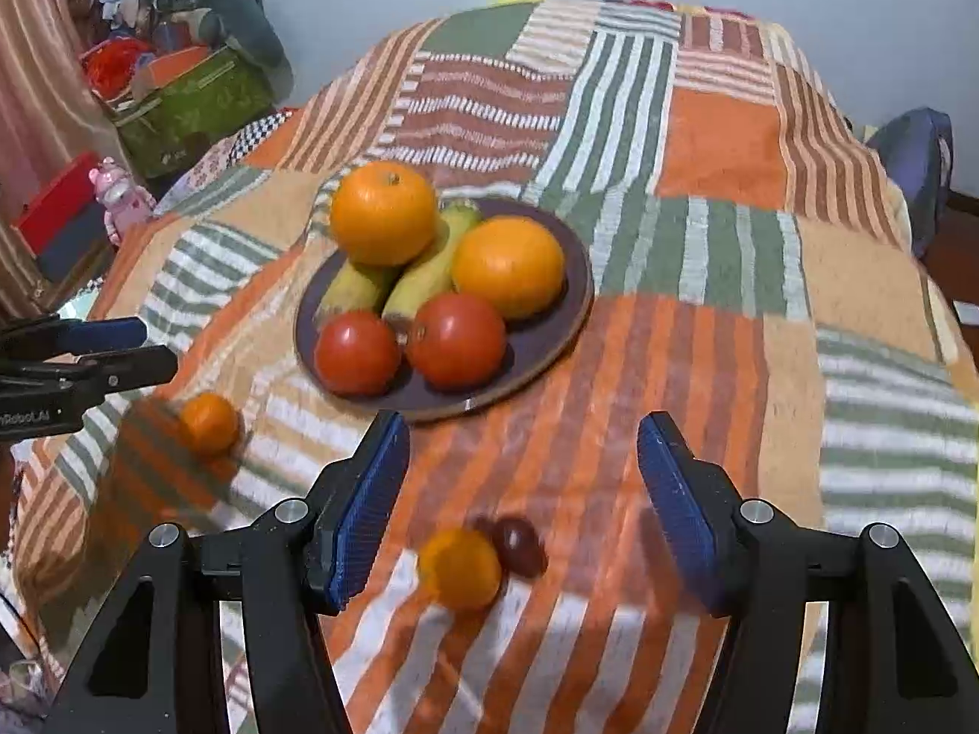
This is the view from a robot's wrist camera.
Q: I'd like to know the width of the red tomato at (x=457, y=331). Tell me briefly.
A: That'd be about 4.8 cm.
Q: Estimate the camera's range to the small orange at (x=382, y=210). Tell me briefly.
A: I'd say 24.4 cm.
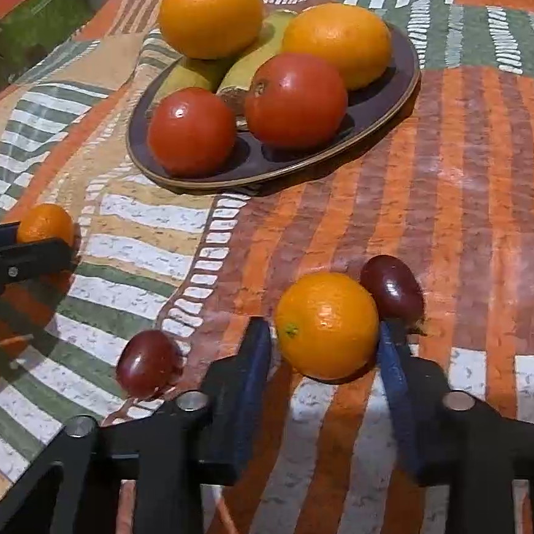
Q: I'd like to know the width of the small orange at (x=326, y=320). Tell me briefly.
A: That'd be about 3.1 cm.
Q: Estimate the camera's range to the small orange at (x=326, y=320). Tell me briefly.
A: I'd say 10.7 cm.
